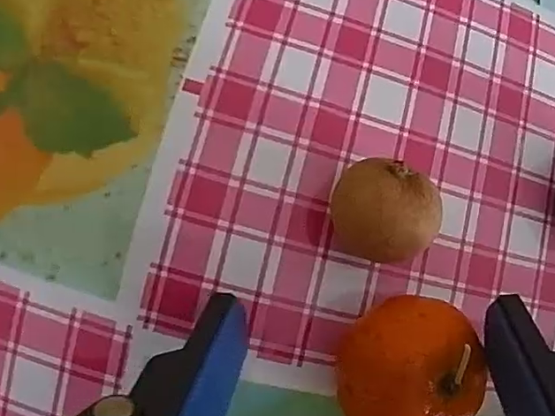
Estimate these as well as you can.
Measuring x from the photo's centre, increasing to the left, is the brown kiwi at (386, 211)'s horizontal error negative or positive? negative
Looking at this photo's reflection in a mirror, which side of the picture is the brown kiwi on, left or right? left
